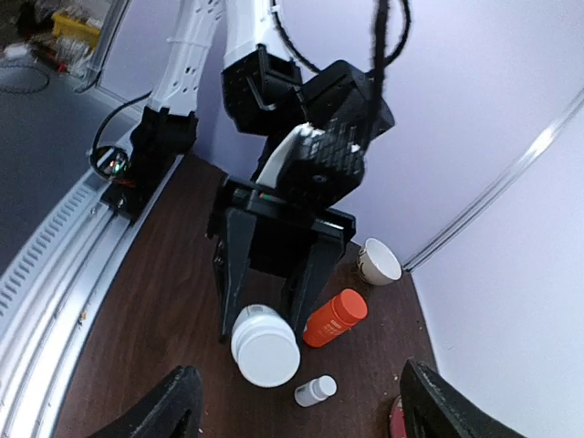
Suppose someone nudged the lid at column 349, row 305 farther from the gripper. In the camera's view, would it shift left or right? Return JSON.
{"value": "right"}
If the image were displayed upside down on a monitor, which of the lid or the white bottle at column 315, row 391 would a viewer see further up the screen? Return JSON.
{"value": "the white bottle"}
